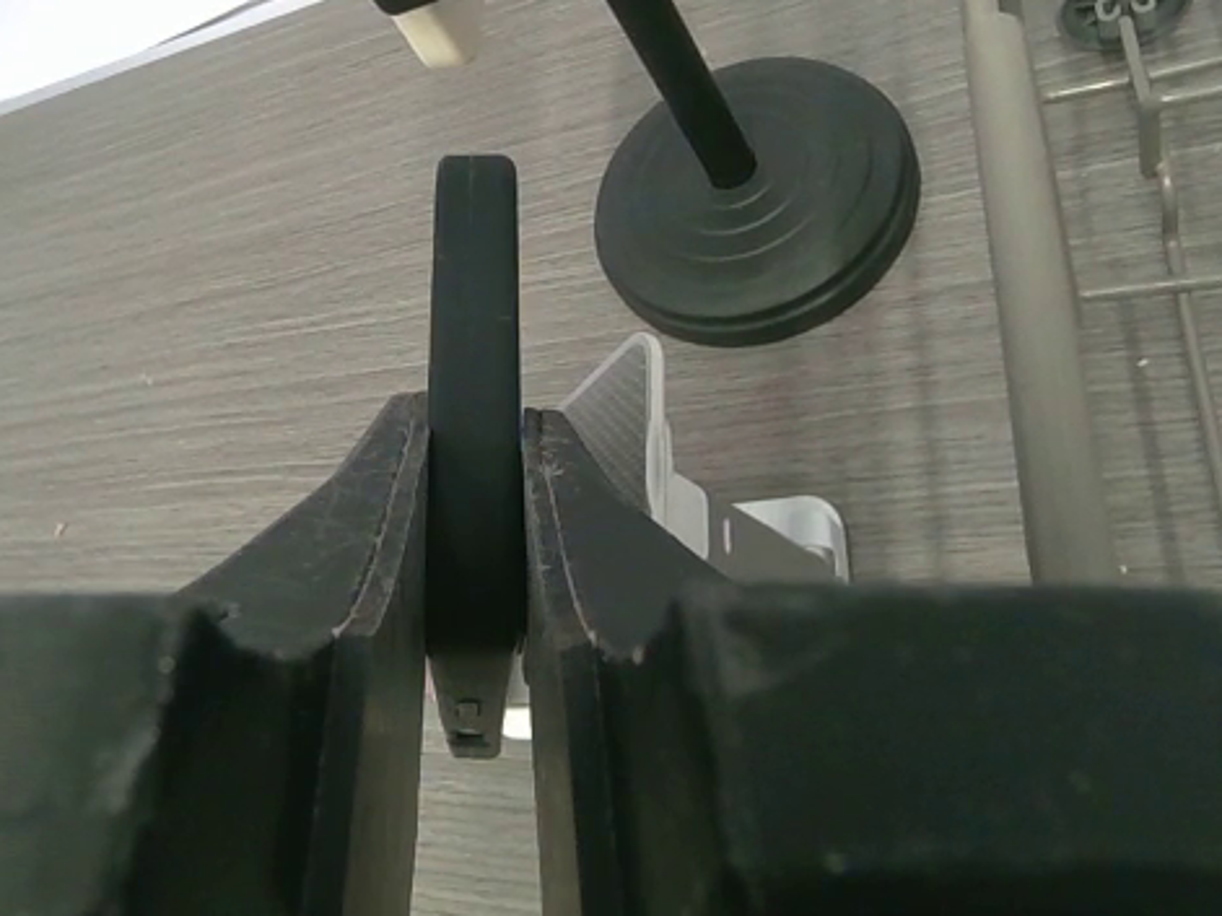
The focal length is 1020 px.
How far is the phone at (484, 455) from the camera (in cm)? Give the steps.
Actual size ~ 1.1 cm
Opposite edges: (429, 455), (520, 455)
Size in pixels = 520 - 429 = 91 px
Depth = focal length * actual size / size in pixels = 1020 * 1.1 / 91 = 12.3 cm
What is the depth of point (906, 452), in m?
0.292
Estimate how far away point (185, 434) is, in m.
0.445
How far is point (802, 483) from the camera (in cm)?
30.3
